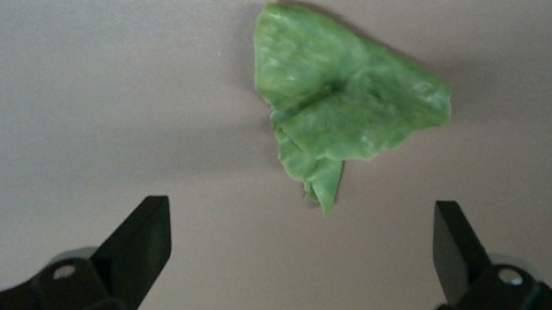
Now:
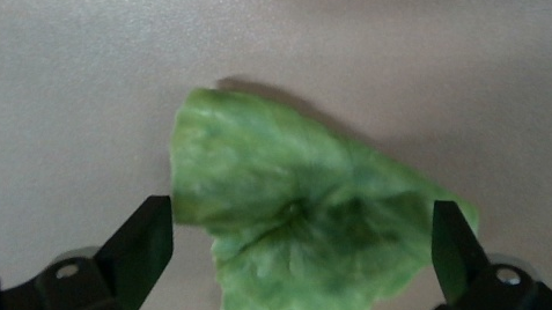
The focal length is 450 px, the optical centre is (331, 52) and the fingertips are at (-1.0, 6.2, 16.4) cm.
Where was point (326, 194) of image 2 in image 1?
[352, 73]
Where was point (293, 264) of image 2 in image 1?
[329, 121]
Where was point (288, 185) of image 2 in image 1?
[327, 66]
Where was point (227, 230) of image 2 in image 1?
[287, 96]
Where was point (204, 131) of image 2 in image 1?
[275, 28]
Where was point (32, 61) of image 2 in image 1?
out of view
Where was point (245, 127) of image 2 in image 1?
[301, 27]
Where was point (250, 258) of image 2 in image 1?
[301, 117]
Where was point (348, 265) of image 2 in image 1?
[365, 123]
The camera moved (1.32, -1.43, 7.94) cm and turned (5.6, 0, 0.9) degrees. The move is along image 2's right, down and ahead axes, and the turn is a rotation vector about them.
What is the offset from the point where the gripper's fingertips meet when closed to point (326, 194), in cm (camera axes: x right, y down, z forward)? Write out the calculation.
Same point in image 1: (352, 73)
Lens distortion: small
Corrected for the turn = (352, 73) rotated by (-5.6, 0, -0.9) degrees = (353, 117)
Parallax in y = 117 - 194 = -77 px
Pixels from centre = 117 - 52 = 65 px
Depth = (focal length × move down - pixels from centre × move ahead) / parallax = (450 × (-1.43) - 65 × 7.94) / (-77) = (-643.5 - 516.1) / (-77) = -1159.6 / (-77) = 15.1 cm
Right of the camera = (x - centre x) × depth / focal length = (326 - 331) × 15.1 / 450 = -0.2 cm
Down from the camera = (y - centre y) × depth / focal length = (194 - 52) × 15.1 / 450 = 4.8 cm
Offset = (right, down, depth) - fingertips = (-0.2, 4.8, 15.1) - (-1.0, 6.2, 16.4) = (0.8, -1.4, -1.3) cm
Would the fingertips close on that exact spot? maybe
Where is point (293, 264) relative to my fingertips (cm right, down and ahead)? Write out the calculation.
Same point in image 1: (329, 121)
Lens distortion: small
Corrected for the turn = (329, 121) rotated by (-5.6, 0, -0.9) degrees = (330, 167)
Parallax in y = 167 - 264 = -97 px
Pixels from centre = 167 - 52 = 115 px
Depth = (focal length × move down - pixels from centre × move ahead) / parallax = (450 × (-1.43) - 115 × 7.94) / (-97) = (-643.5 - 913.1) / (-97) = -1556.6 / (-97) = 16.0 cm
Right of the camera = (x - centre x) × depth / focal length = (293 - 331) × 16.0 / 450 = -1.4 cm
Down from the camera = (y - centre y) × depth / focal length = (264 - 52) × 16.0 / 450 = 7.5 cm
Offset = (right, down, depth) - fingertips = (-1.4, 7.5, 16.0) - (-1.0, 6.2, 16.4) = (-0.4, 1.3, -0.4) cm
Would the fingertips close on that exact spot? maybe
